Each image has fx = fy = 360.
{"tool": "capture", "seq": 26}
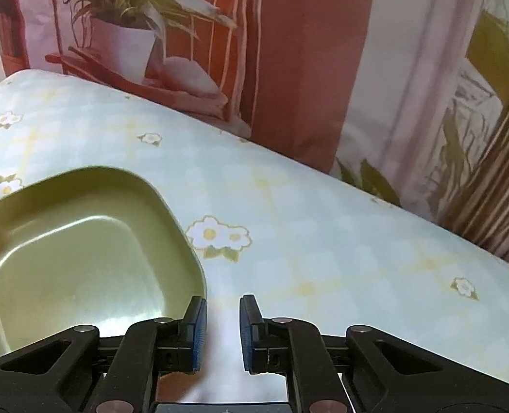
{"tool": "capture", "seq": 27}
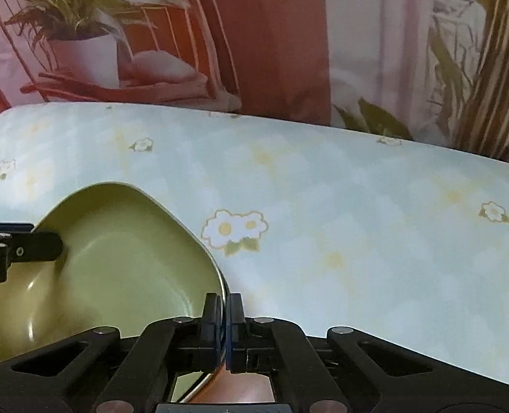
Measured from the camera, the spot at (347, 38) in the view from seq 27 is 31.2 centimeters away.
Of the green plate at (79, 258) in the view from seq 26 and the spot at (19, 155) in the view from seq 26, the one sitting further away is the spot at (19, 155) in the view from seq 26.
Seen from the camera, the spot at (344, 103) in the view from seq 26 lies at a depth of 36.5 centimeters.
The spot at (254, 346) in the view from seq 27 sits 9.6 centimeters from the camera.
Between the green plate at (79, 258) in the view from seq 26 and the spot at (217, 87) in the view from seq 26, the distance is 31.2 centimeters.
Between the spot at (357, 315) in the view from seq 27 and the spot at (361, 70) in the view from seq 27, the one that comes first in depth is the spot at (357, 315) in the view from seq 27.
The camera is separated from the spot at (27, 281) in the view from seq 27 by 19.0 centimeters.
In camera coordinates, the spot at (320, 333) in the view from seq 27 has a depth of 20.6 centimeters.
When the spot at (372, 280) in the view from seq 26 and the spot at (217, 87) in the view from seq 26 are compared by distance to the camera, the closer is the spot at (372, 280) in the view from seq 26.
